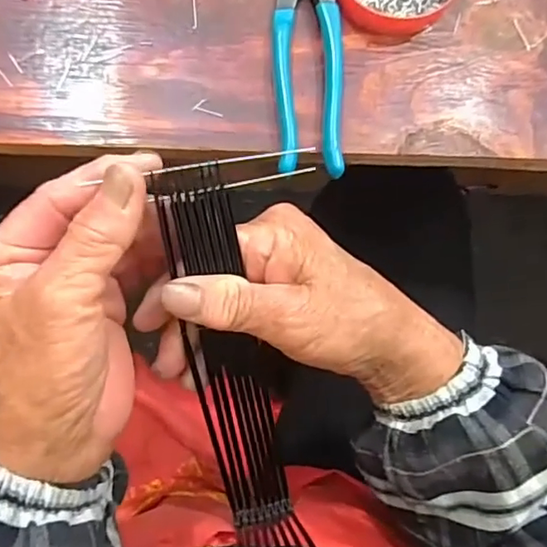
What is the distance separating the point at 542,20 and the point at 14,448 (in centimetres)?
38.2

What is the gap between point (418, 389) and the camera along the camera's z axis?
27.0 centimetres

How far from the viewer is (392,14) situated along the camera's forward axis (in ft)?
1.13

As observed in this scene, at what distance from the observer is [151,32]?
0.33 metres

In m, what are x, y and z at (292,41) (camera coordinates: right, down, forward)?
(0.011, -0.138, 0.339)

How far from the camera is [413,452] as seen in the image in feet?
0.89

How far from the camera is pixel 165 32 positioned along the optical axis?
1.097ft

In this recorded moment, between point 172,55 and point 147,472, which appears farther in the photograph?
point 147,472

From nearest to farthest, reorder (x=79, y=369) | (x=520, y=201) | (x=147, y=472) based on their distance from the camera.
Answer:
(x=79, y=369)
(x=147, y=472)
(x=520, y=201)

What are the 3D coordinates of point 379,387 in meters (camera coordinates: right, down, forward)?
(0.053, 0.057, 0.278)

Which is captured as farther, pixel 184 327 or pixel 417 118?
pixel 417 118

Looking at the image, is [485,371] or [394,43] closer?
[485,371]

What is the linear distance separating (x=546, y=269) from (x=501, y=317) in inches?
5.25

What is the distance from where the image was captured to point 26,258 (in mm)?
216

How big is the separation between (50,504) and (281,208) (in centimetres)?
15.7

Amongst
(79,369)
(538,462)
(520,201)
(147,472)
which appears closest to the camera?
(79,369)

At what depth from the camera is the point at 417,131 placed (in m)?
0.34

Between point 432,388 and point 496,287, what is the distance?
3.291 feet

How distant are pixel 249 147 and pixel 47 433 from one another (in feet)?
0.65

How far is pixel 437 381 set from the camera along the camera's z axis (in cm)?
26.6

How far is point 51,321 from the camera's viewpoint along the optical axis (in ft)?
0.64

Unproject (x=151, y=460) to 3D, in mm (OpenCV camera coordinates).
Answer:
(-106, 163, 474)

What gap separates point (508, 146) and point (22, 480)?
0.31 metres
